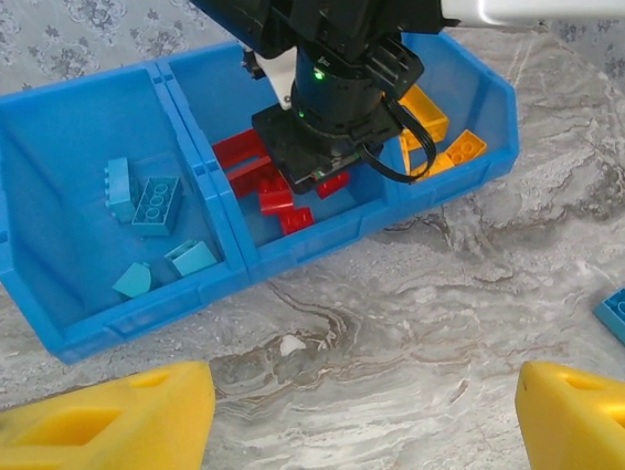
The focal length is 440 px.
Is the blue brick @ (622, 313) leftward or rightward of the gripper? right
